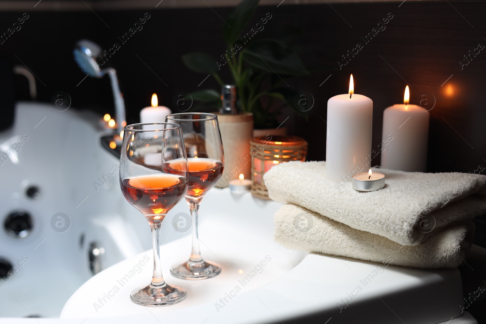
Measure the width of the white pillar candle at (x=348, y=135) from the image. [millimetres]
Roughly 54 millimetres.

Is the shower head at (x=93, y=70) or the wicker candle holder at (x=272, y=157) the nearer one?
The wicker candle holder.

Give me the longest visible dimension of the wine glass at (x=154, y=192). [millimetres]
Roughly 200 millimetres.

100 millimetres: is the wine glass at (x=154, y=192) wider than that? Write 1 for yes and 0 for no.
0

